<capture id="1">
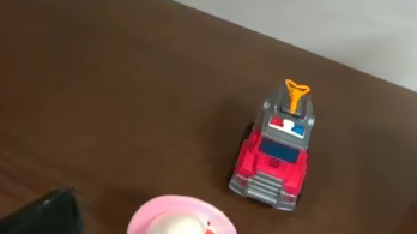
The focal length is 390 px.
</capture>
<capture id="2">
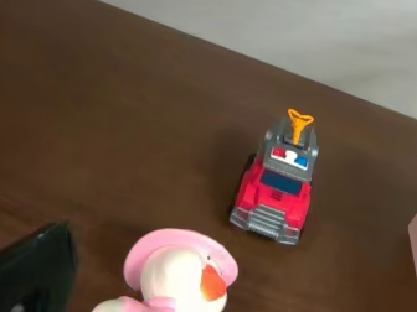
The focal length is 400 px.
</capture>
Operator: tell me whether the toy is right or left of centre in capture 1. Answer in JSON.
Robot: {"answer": "right"}
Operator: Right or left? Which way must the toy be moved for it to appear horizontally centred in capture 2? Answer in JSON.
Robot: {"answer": "left"}
